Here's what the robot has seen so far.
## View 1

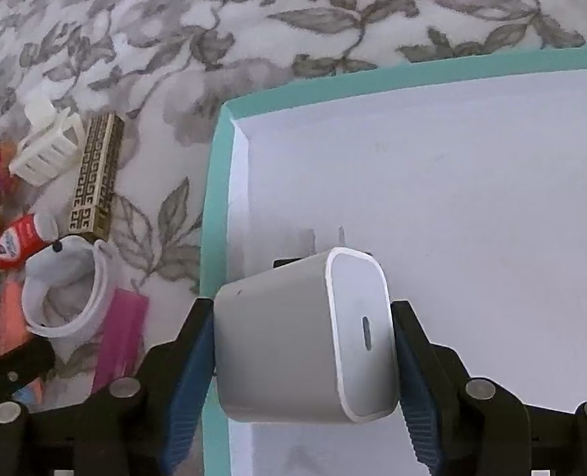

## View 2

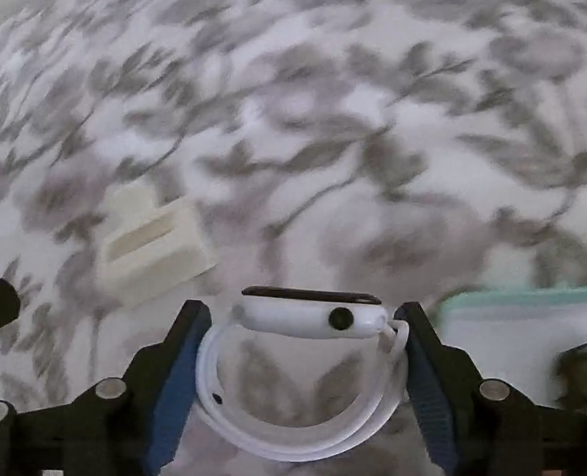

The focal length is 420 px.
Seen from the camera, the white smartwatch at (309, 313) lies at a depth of 0.10 metres.
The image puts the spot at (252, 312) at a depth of 0.10 metres.
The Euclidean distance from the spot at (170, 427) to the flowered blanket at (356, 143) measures 0.17 metres.
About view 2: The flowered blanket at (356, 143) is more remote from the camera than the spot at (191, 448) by 0.04 metres.
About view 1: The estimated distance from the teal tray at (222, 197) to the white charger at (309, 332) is 0.10 metres.
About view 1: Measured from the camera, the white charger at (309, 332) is 0.09 metres away.
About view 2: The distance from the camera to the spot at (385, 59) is 0.23 metres.
